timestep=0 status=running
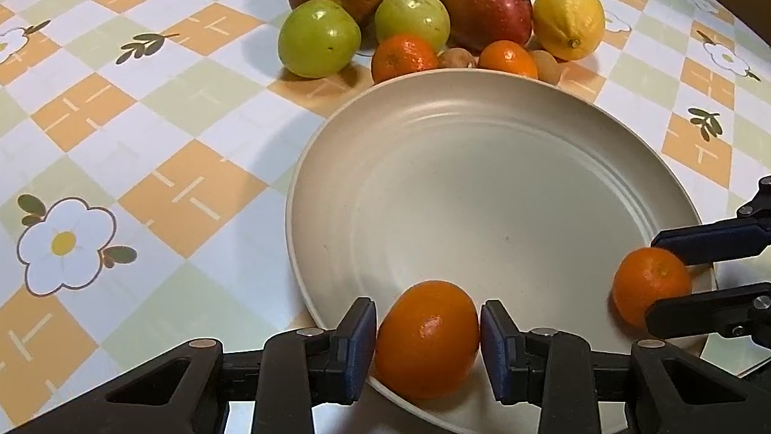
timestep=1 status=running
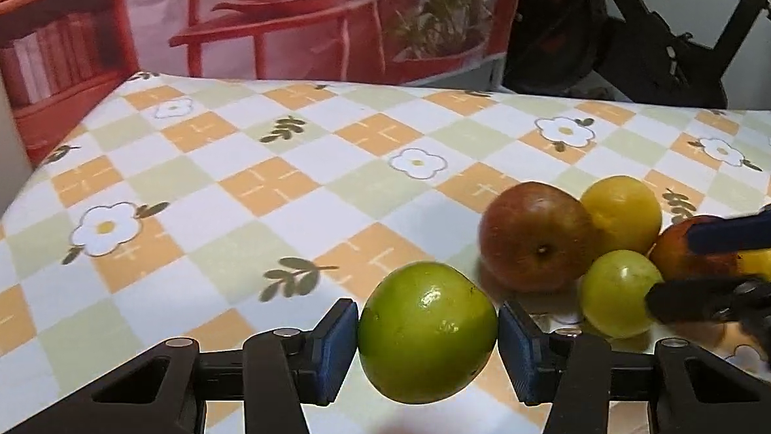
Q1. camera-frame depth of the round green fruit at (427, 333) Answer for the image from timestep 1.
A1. 13.7 cm.

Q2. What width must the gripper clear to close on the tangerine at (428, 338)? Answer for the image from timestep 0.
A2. 3.3 cm.

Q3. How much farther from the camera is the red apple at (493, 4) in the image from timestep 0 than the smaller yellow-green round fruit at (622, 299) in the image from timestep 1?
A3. 5.4 cm.

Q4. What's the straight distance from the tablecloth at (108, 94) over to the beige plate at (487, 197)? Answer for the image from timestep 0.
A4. 23.4 cm.

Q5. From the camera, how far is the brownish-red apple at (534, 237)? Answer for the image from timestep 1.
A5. 25.0 cm.

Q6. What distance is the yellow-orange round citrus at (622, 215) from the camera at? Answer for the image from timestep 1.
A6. 27.3 cm.

